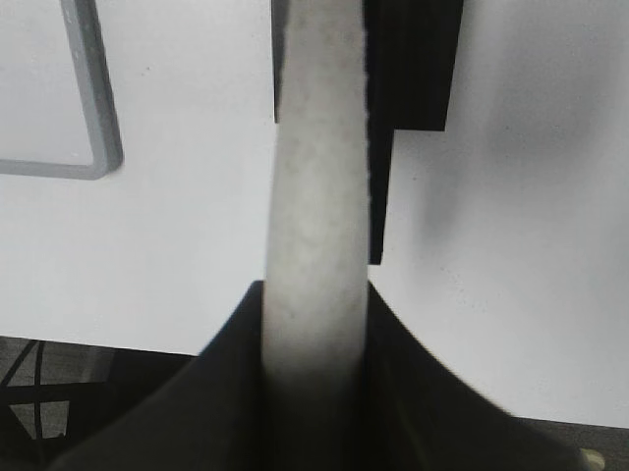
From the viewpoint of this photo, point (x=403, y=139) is 22.6 cm away.
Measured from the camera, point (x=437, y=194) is 23.9 cm away.
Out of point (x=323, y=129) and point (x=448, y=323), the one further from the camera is point (x=448, y=323).
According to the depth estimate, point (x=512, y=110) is 21.4 cm from the camera.
